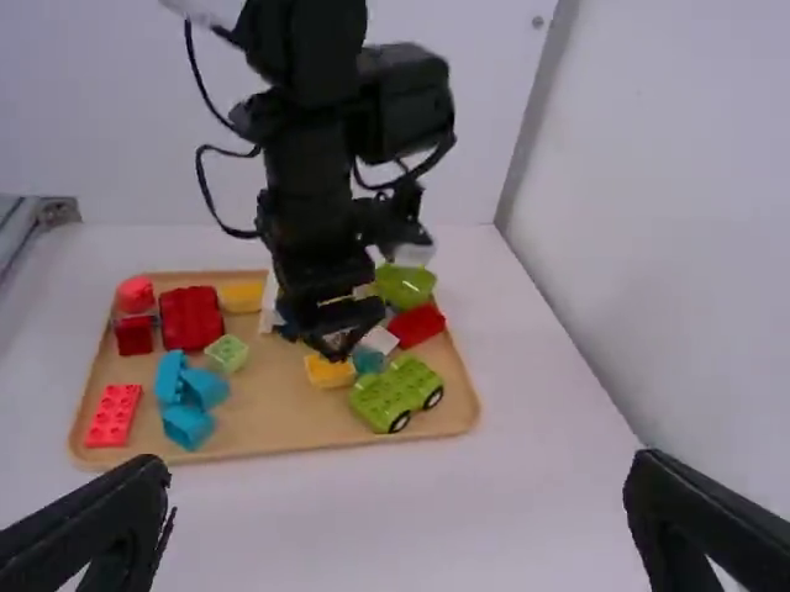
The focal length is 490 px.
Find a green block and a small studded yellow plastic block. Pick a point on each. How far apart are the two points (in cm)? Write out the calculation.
Green block: at (404, 286), depth: about 58.9 cm
Small studded yellow plastic block: at (325, 375), depth: about 49.3 cm
Offset across the image: about 12.4 cm
Depth offset = 58.9 - 49.3 = 9.6 cm
Distance = sqrt(offset across the image^2 + depth offset^2) = sqrt(12.4^2 + 9.6^2) = 15.7 cm
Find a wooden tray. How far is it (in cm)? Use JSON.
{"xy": [273, 412], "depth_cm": 47.3}
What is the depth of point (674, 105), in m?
0.492
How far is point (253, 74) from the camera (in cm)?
60.4
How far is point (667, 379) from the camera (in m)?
0.508
